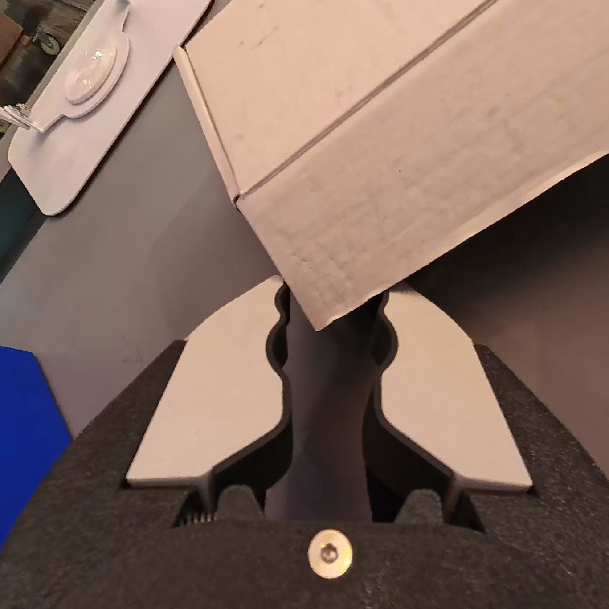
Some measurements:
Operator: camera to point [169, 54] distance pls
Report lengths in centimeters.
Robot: Approx. 27.6 cm
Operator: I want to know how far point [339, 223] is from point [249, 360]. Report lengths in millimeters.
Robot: Approx. 50 mm
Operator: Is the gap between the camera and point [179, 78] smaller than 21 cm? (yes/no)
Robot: No
